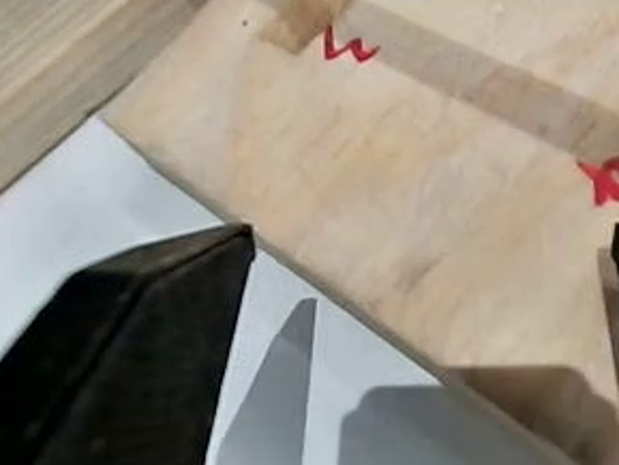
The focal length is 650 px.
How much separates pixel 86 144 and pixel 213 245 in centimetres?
12.2

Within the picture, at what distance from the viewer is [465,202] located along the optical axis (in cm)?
10.6

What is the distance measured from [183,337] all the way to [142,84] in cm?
8.0

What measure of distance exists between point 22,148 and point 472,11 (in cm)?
13.8

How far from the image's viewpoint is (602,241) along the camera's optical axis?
0.095 metres

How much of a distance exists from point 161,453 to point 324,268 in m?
0.042

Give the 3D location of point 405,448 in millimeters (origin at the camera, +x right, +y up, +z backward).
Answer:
(19, -42, -128)

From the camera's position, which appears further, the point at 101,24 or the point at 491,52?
the point at 101,24

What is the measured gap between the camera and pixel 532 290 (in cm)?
9.7

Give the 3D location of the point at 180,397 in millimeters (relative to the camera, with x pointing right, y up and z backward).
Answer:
(-15, -20, -84)

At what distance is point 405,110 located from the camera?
11.7 centimetres

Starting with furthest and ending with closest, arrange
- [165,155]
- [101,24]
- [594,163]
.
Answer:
1. [101,24]
2. [165,155]
3. [594,163]

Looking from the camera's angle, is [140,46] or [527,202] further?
[140,46]

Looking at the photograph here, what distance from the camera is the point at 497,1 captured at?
118 mm

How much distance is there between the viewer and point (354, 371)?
13.7 centimetres

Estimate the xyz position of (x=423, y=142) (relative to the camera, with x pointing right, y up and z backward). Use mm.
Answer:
(20, 16, -113)

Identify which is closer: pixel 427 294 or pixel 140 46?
pixel 427 294

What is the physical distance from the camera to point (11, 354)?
0.069 metres

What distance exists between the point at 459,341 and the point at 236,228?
0.125 ft

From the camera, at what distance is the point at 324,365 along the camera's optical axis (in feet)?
0.460

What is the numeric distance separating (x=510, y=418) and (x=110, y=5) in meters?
0.160

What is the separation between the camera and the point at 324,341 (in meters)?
0.142

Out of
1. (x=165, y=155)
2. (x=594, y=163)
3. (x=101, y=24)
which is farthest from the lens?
(x=101, y=24)
